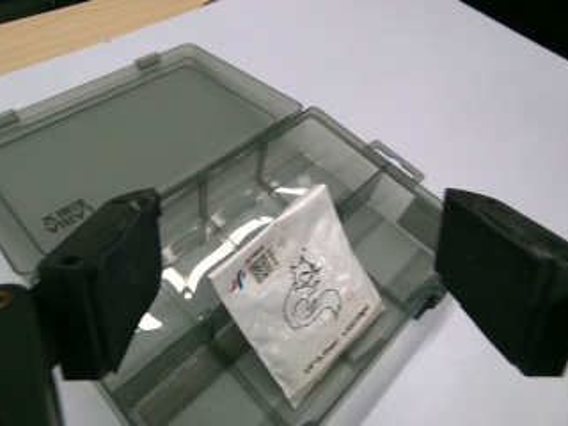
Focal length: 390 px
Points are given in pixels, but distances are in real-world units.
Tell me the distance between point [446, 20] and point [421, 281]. about 34.6 centimetres
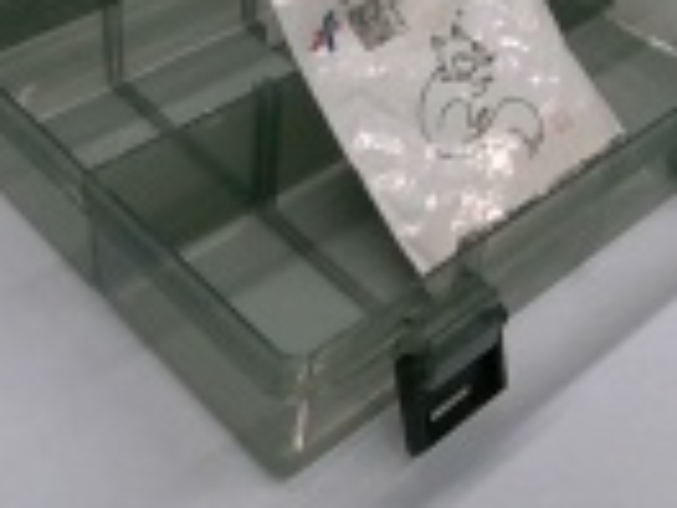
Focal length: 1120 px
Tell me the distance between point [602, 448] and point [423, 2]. about 11.3 centimetres
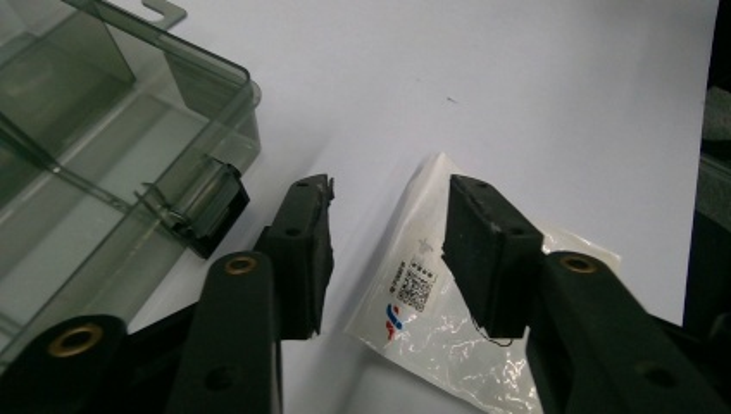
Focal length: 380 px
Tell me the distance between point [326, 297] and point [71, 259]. about 8.8 centimetres
